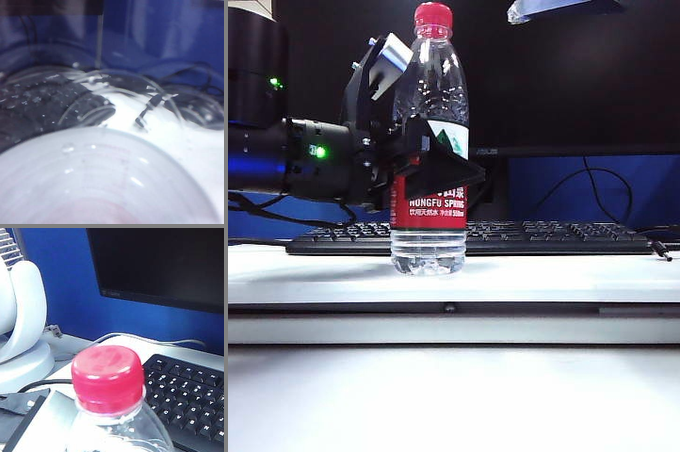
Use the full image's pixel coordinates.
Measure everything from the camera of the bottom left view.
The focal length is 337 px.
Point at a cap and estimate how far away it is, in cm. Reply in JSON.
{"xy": [107, 377], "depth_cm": 15.5}
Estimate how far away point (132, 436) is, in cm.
16.2
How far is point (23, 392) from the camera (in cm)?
54.1
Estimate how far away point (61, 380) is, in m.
0.542
